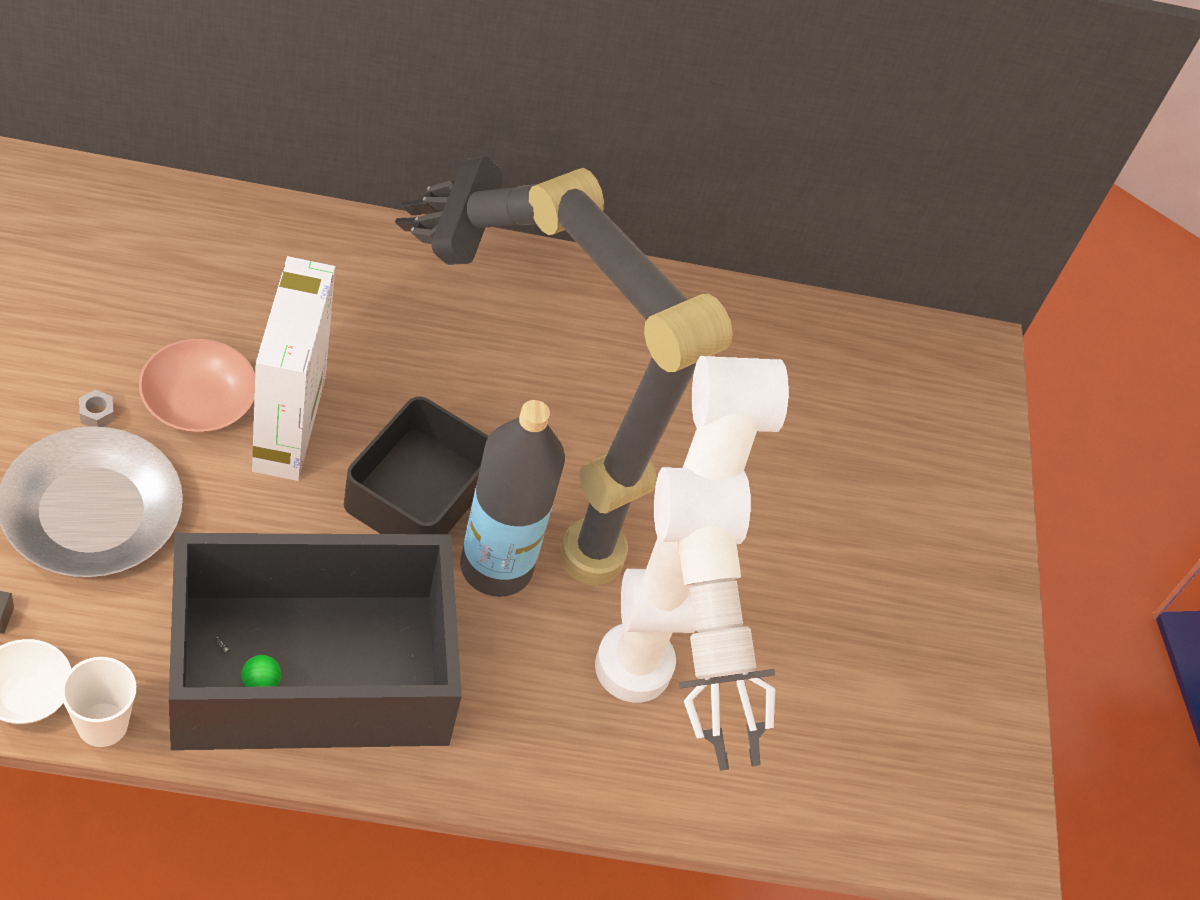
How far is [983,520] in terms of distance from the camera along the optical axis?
2.300 metres

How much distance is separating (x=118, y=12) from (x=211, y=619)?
75.3 centimetres

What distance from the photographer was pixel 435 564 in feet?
6.655

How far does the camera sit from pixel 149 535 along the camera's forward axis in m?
2.060

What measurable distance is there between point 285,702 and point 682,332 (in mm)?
567

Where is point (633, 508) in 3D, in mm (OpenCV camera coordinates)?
(41, 72, 2214)

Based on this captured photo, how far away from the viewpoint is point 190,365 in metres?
2.207

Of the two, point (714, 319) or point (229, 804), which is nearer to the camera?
point (714, 319)

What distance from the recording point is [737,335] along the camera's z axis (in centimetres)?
240.3

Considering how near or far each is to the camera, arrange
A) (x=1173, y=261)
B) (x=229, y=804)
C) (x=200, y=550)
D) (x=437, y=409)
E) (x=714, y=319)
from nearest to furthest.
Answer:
1. (x=714, y=319)
2. (x=200, y=550)
3. (x=437, y=409)
4. (x=229, y=804)
5. (x=1173, y=261)

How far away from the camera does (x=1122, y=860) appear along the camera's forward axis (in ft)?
9.576

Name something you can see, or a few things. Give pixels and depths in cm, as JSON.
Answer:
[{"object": "plate", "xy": [90, 501], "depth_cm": 208.1}, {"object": "ball", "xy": [261, 672], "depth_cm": 195.2}]

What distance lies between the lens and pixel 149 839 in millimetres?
2654

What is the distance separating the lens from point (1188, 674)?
312.9cm

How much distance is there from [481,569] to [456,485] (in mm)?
152

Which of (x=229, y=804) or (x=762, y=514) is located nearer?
(x=762, y=514)

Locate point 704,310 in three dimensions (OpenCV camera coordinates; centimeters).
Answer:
(10.2, -13.6, 175.5)

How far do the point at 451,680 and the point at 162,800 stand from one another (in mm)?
974
